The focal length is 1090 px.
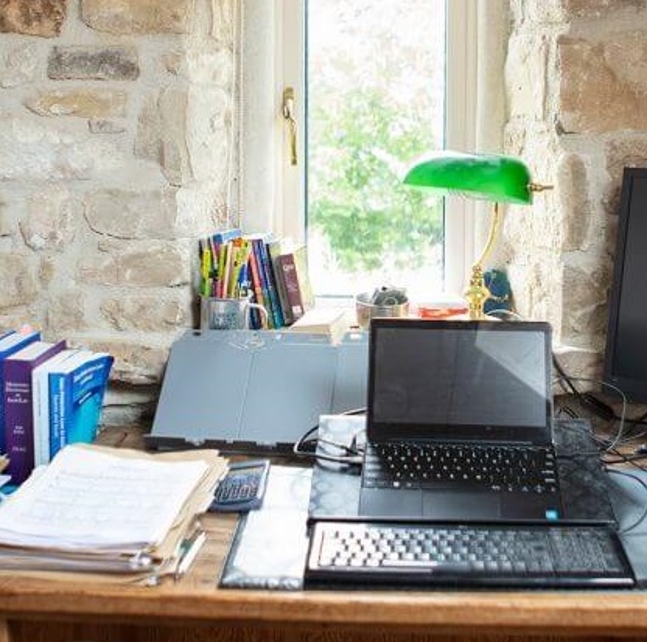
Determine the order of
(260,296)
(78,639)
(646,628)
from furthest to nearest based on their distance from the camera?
(260,296)
(78,639)
(646,628)

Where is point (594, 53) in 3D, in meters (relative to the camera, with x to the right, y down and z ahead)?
(0.51, -0.50, 2.01)

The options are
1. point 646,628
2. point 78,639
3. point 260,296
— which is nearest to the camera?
point 646,628

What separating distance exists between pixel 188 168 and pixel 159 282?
231 millimetres

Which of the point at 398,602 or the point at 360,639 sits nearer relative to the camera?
the point at 398,602

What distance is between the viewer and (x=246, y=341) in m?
2.10

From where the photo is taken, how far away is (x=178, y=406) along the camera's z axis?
2.01 meters

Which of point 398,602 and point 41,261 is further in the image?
point 41,261

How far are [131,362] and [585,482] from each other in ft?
3.08

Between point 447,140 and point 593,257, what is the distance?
1.64 feet

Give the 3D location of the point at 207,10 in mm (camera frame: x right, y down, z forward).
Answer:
(-230, -618, 2168)

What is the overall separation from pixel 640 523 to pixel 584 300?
58cm

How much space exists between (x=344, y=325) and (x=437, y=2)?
2.48ft

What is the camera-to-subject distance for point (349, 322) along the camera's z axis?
7.52ft

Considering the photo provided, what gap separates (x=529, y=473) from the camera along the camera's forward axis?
1704 millimetres

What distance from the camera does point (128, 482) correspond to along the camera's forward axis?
1.69m

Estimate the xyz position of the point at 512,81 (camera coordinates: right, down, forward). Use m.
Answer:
(0.40, -0.51, 2.29)

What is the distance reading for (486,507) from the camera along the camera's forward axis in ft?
5.32

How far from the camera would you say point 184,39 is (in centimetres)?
209

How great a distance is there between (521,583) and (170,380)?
0.86 metres

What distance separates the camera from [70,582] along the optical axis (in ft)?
4.89

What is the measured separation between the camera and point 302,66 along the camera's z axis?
2415 mm

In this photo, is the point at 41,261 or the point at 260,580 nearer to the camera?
the point at 260,580
